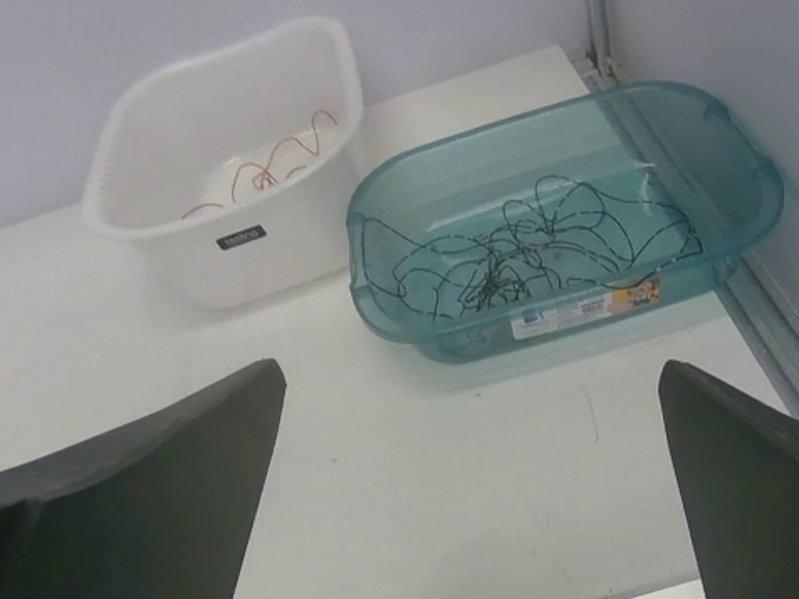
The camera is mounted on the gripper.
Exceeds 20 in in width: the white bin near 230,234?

no

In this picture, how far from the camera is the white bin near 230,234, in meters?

0.613 m

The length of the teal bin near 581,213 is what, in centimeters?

36.8 cm

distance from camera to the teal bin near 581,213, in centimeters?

67.3 cm

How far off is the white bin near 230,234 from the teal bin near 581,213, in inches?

13.6 in

